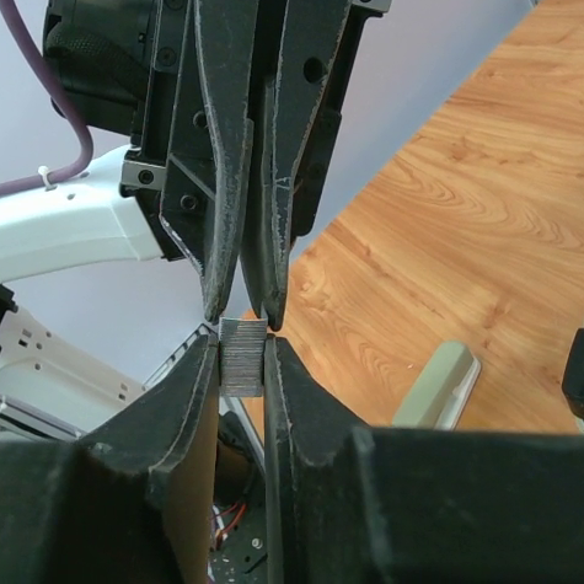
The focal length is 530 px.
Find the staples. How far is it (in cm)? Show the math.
Location: (244, 354)
Edges: (243, 319), (243, 396)
Span in the image = 396 - 319 = 77 px
Real span: about 2.1 cm
Distance from the camera = focal length * real span / span in the image = 530 * 2.1 / 77 = 14.5 cm
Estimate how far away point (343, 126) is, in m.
0.787
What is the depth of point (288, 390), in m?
0.100
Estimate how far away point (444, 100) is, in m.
0.813
